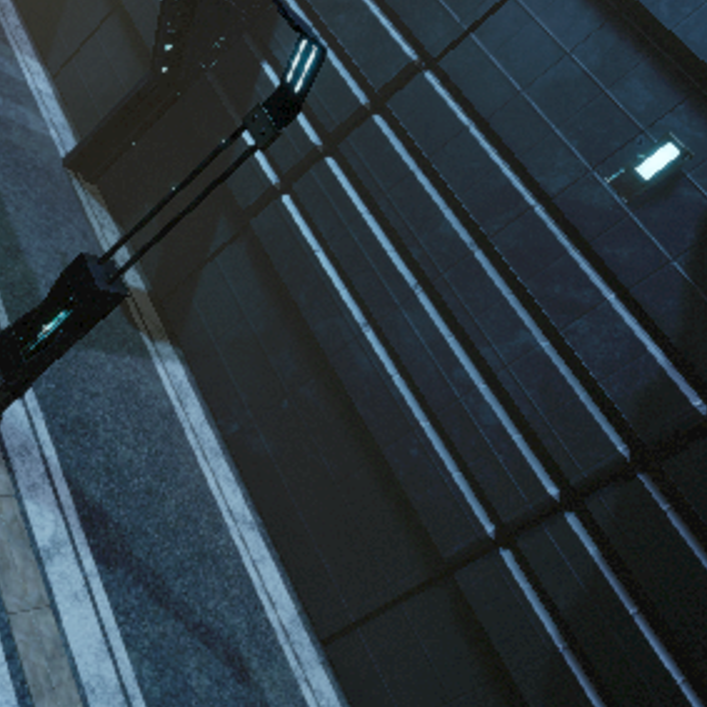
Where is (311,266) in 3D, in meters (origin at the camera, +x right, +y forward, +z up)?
(-0.69, 12.13, 1.36)

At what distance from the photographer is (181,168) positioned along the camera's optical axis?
13.7m

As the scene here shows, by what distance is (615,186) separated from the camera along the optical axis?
34.6ft

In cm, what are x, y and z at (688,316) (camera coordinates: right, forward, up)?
(377, 1010, 50)

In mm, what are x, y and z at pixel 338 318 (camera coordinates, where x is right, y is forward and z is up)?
(-279, 11838, 550)

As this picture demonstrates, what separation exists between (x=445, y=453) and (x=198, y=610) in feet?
12.3

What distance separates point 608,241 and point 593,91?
2006 millimetres

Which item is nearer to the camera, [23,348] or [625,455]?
[23,348]

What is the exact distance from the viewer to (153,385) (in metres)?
12.1

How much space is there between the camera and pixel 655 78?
10.5m

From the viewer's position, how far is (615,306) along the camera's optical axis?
1025cm

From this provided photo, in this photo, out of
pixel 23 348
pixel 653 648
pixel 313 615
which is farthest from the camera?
pixel 313 615

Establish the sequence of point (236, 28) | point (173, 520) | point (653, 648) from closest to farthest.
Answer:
point (653, 648) → point (173, 520) → point (236, 28)

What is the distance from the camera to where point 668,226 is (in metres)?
10.3

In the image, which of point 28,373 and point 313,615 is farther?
point 313,615

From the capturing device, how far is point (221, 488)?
39.3 ft

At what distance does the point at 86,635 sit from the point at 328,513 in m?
4.32

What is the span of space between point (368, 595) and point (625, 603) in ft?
10.7

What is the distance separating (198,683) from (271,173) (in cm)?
744

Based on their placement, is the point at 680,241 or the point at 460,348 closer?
the point at 680,241

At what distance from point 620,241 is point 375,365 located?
350 cm

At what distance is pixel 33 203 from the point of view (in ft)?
40.1

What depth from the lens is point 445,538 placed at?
428 inches
